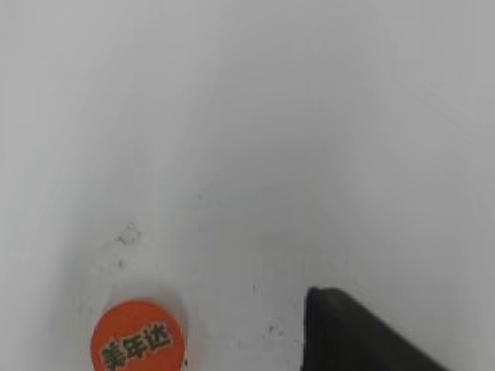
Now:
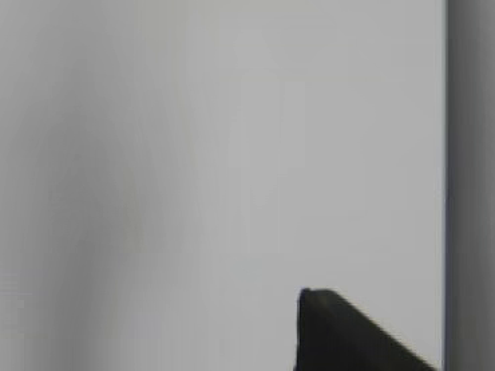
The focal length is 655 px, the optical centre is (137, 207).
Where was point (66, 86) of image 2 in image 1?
[380, 18]
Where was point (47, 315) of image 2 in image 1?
out of view
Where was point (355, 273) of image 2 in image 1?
out of view
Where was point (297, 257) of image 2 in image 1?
out of view
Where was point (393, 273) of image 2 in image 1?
out of view
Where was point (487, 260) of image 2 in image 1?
out of view
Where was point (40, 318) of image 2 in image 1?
out of view
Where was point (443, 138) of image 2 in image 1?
out of view
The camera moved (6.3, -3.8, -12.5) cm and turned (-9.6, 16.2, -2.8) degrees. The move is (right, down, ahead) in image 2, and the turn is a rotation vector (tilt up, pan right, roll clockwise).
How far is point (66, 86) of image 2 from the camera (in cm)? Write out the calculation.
In image 1: (380, 18)
Lens distortion: small
Corrected for the turn = (380, 18) rotated by (9.6, -16.2, 2.8) degrees = (204, -84)
Shift in y = -84 - 86 = -170 px
Pixels from centre = -84 - 207 = -291 px
Depth = (focal length * move down - pixels from centre * move ahead) / shift = (655 * (-3.8) - (-291) * (-12.5)) / (-170) = (-2489 - 3637.5) / (-170) = -6126.5 / (-170) = 36.0 cm
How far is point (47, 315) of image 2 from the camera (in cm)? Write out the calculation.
In image 1: out of view, so can't triangulate
Depth ~ 34.7 cm
